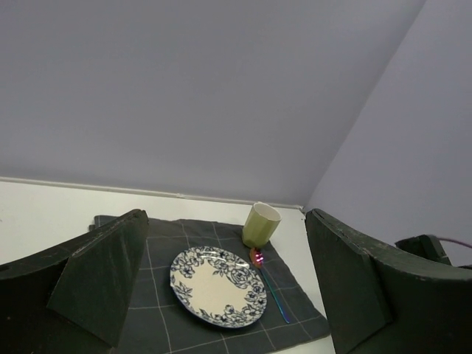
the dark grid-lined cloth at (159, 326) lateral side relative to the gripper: left
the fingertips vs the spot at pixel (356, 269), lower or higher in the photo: higher
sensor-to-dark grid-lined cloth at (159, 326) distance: 48 centimeters
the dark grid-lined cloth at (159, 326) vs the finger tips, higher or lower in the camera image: lower
